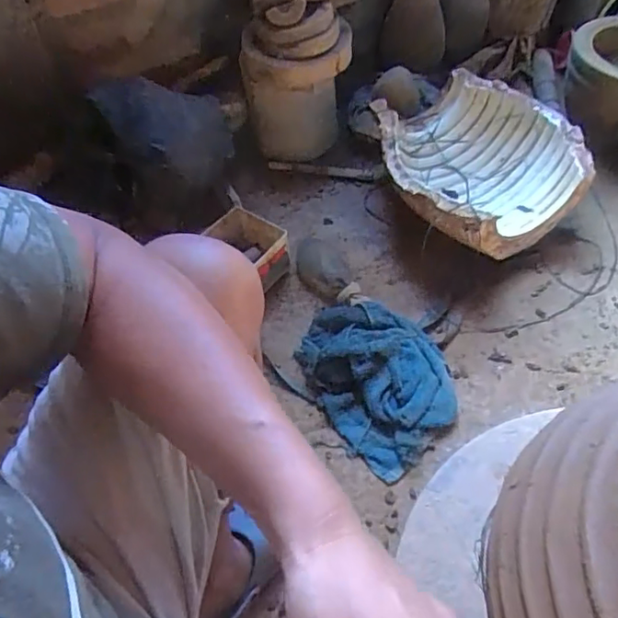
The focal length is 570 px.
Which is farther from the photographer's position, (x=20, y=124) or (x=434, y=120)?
(x=434, y=120)

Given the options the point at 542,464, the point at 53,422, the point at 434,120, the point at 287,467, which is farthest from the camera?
the point at 434,120

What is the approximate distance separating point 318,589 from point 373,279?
764 millimetres

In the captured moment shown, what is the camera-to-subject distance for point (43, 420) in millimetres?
447

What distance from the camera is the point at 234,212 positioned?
100.6 centimetres

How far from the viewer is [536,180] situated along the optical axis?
1002 mm

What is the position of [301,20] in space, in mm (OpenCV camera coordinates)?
(-13, -483, 963)

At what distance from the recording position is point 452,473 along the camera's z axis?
546 mm

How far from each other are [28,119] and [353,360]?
2.114ft

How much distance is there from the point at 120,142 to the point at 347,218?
424 mm

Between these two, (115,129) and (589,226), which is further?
(589,226)

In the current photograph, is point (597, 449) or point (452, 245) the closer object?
point (597, 449)

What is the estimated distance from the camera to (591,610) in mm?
278

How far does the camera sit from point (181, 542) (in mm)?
445

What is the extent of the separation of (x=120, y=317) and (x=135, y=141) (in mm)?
616

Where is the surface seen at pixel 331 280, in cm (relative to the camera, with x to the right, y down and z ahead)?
(3.8, -4.7, 96.8)

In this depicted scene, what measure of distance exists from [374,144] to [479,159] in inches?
7.93

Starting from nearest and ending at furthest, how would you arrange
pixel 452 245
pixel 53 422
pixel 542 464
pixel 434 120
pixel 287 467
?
pixel 287 467 → pixel 542 464 → pixel 53 422 → pixel 452 245 → pixel 434 120

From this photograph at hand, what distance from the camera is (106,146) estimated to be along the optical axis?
2.886 ft

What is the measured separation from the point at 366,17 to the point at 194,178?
1.877 feet

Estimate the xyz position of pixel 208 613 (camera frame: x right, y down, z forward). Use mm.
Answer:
(-114, 345, 649)

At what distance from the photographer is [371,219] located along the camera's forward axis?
1.07 meters

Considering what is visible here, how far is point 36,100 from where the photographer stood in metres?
0.93
